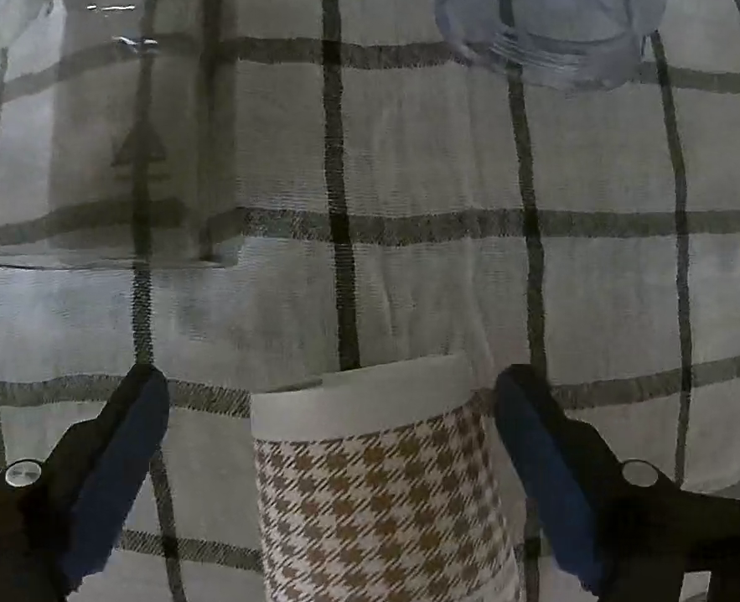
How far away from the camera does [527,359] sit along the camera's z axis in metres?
0.15

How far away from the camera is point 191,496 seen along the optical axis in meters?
0.14

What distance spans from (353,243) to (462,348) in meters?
0.04

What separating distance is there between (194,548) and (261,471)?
0.07 meters

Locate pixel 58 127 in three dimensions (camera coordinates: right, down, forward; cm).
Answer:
(-6.5, -3.5, 8.9)

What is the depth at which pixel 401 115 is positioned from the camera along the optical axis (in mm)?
142

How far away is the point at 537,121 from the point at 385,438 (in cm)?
10.6

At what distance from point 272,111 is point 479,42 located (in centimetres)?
6.5

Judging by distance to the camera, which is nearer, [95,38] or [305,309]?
[95,38]

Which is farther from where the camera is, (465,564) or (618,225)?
(618,225)

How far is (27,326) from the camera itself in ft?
0.45

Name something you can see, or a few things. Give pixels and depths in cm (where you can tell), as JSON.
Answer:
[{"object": "houndstooth paper cup", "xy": [396, 556], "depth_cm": 9.1}, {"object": "checked cloth", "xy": [715, 255], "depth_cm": 15.2}, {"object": "smoky glass", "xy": [92, 77]}]

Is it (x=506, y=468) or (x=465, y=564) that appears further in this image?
(x=506, y=468)

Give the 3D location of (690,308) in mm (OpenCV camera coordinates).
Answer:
(110, 6, 152)

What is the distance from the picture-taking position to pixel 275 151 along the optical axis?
14.0 centimetres

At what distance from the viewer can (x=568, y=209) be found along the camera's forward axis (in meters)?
0.15

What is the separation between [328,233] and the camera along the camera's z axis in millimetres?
142

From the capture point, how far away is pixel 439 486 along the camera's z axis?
96 millimetres
